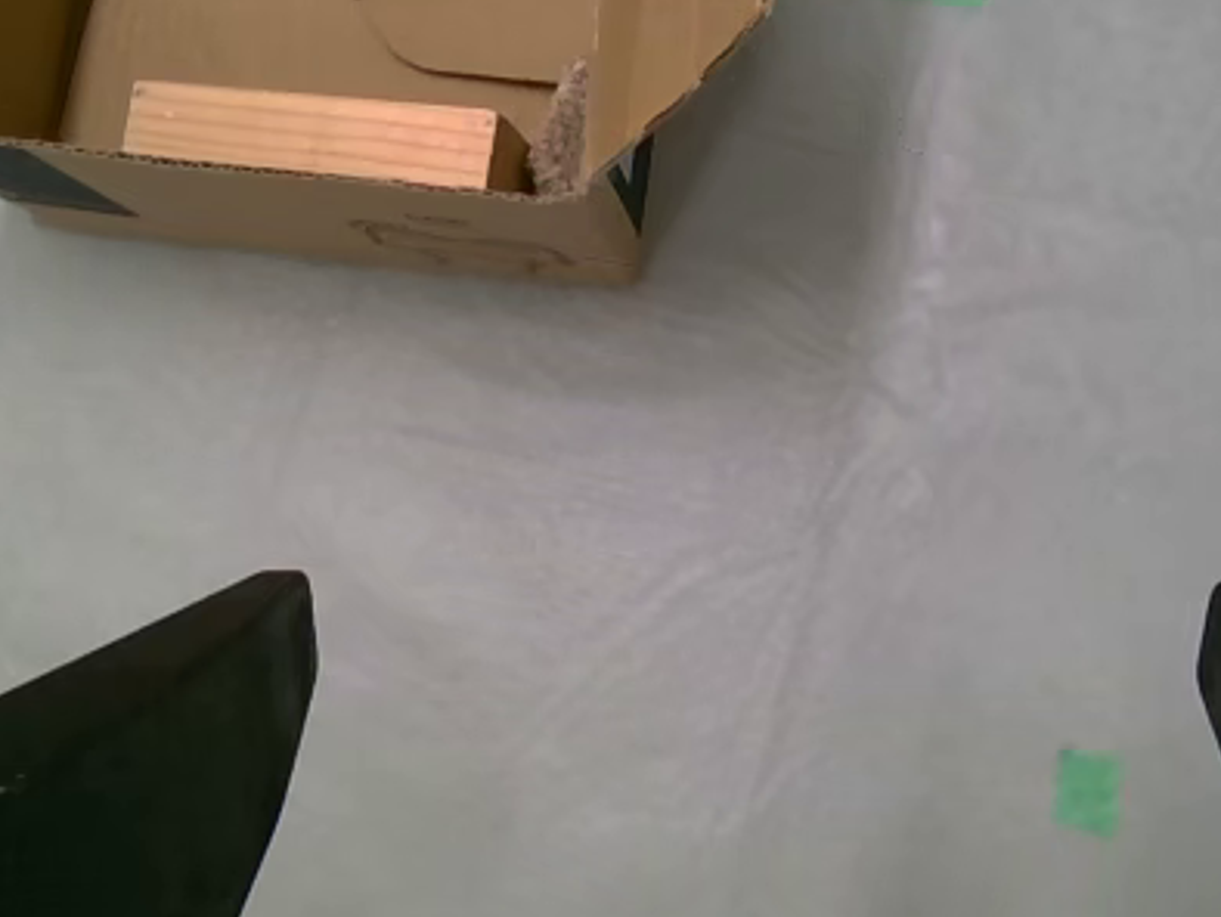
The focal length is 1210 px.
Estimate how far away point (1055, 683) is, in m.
0.353
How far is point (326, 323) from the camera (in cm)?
40.1
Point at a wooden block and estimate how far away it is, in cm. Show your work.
Location: (178, 122)
Endpoints: (129, 119), (524, 153)
Apparent span = √((524 - 129)² + (153 - 119)²) = 396 px
Actual span ≈ 12.0 cm
Depth = focal length × actual span / apparent span = 1210 × 12.0 / 396 = 36.7 cm
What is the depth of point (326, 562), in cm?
38.7
